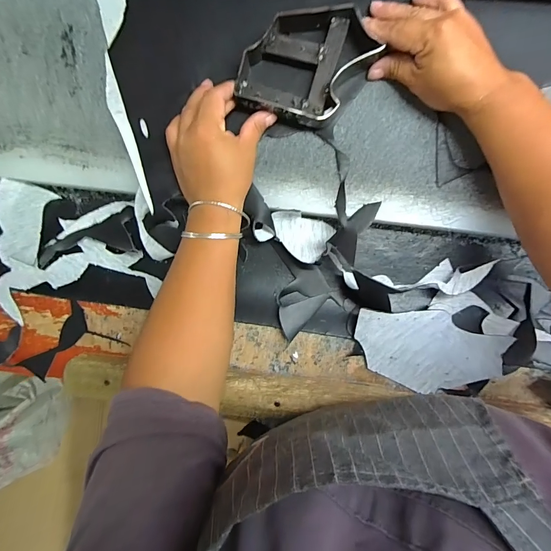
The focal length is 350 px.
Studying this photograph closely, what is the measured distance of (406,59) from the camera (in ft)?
1.125

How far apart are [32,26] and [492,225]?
55.3 centimetres

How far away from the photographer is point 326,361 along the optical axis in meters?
0.419

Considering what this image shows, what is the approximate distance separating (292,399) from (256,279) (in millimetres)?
145

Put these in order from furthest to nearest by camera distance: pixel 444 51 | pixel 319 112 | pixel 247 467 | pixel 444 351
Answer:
pixel 444 351
pixel 319 112
pixel 444 51
pixel 247 467

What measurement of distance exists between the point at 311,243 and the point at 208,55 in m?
0.233

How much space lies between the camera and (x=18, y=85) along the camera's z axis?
393mm

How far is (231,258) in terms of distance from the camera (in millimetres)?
358

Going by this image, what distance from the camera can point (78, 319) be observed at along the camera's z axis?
433 mm

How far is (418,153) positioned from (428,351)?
0.223 metres

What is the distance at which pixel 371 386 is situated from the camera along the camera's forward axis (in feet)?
1.347

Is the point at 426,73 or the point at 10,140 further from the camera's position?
the point at 10,140

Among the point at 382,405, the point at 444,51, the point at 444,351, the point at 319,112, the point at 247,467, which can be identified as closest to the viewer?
the point at 247,467

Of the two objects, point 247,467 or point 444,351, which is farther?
point 444,351

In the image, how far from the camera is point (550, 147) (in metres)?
0.295

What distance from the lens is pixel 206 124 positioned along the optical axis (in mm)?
324

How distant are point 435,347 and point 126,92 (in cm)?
45.5

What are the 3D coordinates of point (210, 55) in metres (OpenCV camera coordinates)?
(-0.070, -0.238, 0.379)

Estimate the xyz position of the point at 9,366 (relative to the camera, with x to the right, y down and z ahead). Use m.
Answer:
(-0.328, 0.112, 0.432)

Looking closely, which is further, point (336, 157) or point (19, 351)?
point (19, 351)

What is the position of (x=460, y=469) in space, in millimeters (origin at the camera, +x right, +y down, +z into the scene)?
(107, 113, 203)

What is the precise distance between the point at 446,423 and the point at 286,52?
368 millimetres

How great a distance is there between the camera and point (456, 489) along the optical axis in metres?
0.191
